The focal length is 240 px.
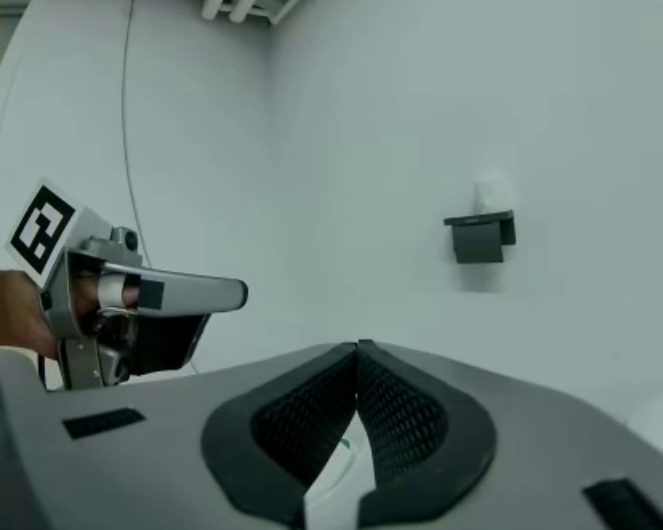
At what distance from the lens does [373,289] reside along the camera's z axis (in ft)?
3.18

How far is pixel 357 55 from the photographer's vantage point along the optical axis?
780 mm

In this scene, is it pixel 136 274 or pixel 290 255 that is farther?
pixel 290 255

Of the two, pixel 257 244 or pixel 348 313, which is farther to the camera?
pixel 257 244

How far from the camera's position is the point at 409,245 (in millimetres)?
812

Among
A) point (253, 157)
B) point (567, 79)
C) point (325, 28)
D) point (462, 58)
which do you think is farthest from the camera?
point (253, 157)

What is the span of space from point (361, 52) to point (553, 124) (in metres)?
0.80

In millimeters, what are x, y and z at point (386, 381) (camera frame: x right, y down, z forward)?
(20, 46, 90)

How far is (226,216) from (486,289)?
3.896ft

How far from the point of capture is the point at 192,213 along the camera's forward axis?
3.608 feet

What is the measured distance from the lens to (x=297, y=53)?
105.6 centimetres

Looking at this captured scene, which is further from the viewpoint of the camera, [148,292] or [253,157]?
[253,157]

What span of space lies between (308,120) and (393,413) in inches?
49.87

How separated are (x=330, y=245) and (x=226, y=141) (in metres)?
0.81

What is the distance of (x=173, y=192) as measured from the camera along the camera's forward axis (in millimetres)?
1038

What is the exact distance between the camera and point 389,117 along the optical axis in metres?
0.75

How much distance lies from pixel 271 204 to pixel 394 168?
0.80 m

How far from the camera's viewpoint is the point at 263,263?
52.18 inches

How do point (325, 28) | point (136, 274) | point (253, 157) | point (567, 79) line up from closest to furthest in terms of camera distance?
1. point (136, 274)
2. point (567, 79)
3. point (325, 28)
4. point (253, 157)

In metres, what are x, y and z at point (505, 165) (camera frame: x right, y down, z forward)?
(0.474, -0.257, 0.522)

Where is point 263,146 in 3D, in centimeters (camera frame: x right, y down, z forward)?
(-41.3, -67.7, 128.8)

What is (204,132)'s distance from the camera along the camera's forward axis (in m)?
1.09

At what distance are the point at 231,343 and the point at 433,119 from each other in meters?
1.34
